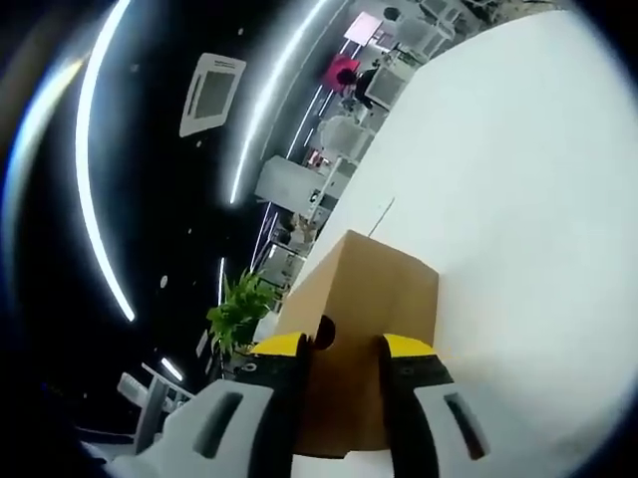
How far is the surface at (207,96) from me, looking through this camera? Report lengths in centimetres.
150.3 cm
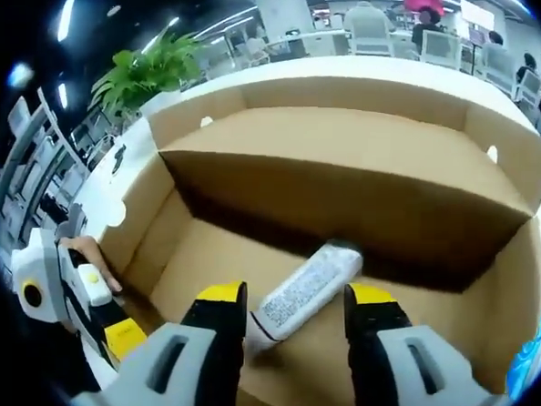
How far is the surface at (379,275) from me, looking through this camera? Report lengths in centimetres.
11.7 cm
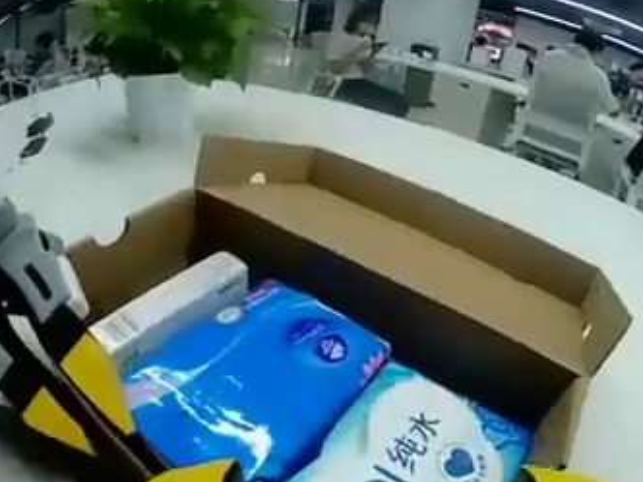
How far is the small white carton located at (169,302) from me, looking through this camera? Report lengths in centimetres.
22.1 cm
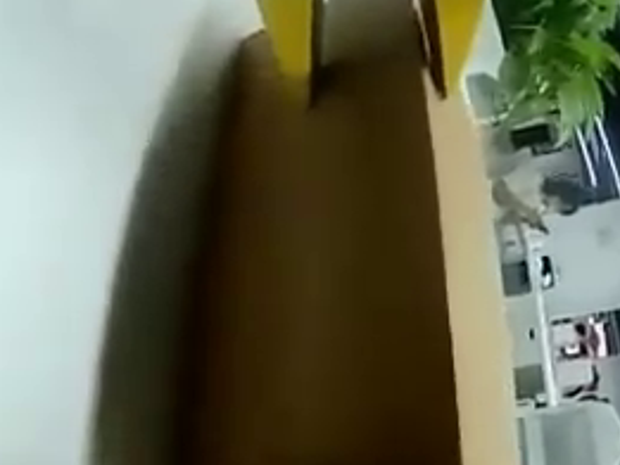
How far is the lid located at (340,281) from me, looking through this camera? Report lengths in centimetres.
13.4 cm
